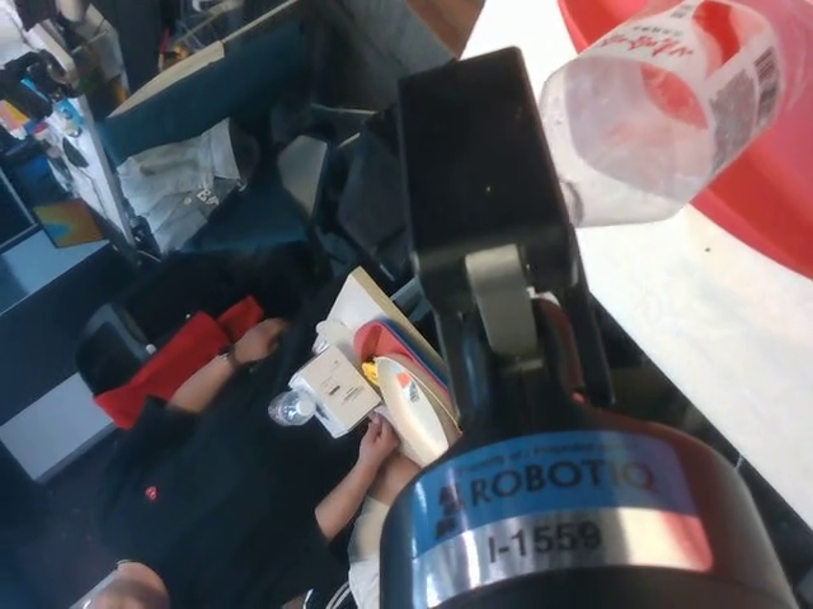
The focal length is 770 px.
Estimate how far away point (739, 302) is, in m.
0.550
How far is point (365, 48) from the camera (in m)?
2.222
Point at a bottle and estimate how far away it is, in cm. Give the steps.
Position in the image: (656, 108)
Edge pixels: (622, 24), (728, 164)
Apparent size = √((728 − 622)² + (164 − 24)²) = 176 px
Physical size ≈ 6.7 cm
Distance from the camera = focal length × physical size / apparent size = 770 × 6.7 / 176 = 29.3 cm
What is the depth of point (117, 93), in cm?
219.1
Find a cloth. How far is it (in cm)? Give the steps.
Position in the image: (198, 341)
Edge pixels: (111, 415), (252, 298)
Apparent size = √((252 − 111)² + (415 − 298)²) = 183 px
Physical size ≈ 53.6 cm
Distance from the camera = focal length × physical size / apparent size = 770 × 53.6 / 183 = 225.5 cm
